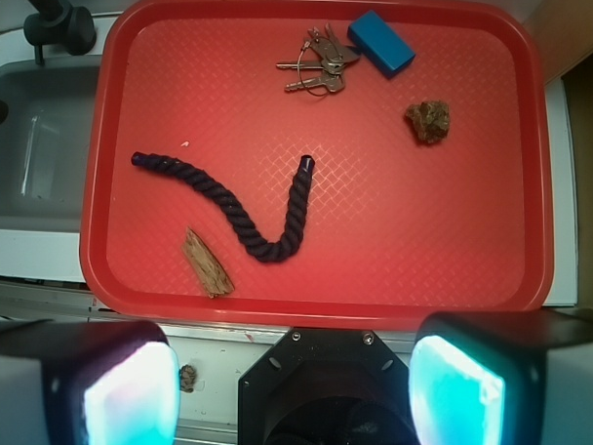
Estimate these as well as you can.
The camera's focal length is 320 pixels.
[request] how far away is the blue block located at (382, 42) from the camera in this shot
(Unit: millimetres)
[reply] 295 millimeters
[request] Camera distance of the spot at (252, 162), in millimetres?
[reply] 294 millimeters
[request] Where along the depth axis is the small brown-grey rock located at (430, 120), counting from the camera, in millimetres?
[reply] 276 millimeters
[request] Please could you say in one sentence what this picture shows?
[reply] The picture shows a red tray beside a grey sink, holding a dark twisted rope, a bunch of keys, a blue block, a brown rock-like lump and a piece of wood, with a gripper's glowing fingers at the bottom edge.
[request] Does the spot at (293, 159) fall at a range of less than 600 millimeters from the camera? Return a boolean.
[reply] True
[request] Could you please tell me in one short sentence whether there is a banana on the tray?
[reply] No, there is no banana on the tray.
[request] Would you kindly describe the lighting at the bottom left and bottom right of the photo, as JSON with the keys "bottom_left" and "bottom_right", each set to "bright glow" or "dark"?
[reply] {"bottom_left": "bright glow", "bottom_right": "bright glow"}
